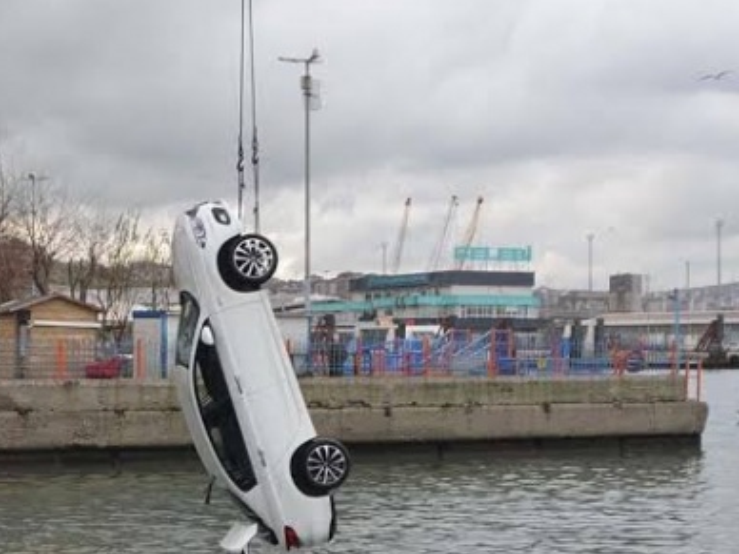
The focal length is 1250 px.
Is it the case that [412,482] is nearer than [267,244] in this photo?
No

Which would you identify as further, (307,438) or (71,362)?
(71,362)

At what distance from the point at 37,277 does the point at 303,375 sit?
3138 cm

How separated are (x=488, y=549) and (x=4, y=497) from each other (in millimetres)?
11344

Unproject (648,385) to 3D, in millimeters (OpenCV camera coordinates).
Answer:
(8489, 3308, 38248)

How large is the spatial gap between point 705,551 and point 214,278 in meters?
10.6

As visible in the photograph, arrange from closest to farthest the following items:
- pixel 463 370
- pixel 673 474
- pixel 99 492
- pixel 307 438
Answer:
pixel 307 438 < pixel 99 492 < pixel 673 474 < pixel 463 370

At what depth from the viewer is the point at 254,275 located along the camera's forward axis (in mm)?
16226

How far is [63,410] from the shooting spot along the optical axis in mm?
32138

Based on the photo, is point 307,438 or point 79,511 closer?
point 307,438

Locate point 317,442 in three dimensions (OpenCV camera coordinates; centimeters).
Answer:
(-68, 215, 1619)

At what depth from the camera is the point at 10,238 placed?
6848 cm

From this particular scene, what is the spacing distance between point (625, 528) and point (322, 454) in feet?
32.3

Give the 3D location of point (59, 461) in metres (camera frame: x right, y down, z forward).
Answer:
(-7.97, 4.76, 32.05)

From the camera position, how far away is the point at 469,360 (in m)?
39.6

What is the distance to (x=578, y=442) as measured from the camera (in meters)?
36.7

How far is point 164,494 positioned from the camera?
90.6 ft

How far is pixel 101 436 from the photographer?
1269 inches

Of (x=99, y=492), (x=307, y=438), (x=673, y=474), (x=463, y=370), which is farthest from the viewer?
(x=463, y=370)

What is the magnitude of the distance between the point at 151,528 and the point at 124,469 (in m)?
9.32

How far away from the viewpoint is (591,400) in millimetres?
37047

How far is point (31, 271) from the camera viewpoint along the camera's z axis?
67.9 m

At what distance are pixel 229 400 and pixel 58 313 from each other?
21.6 m
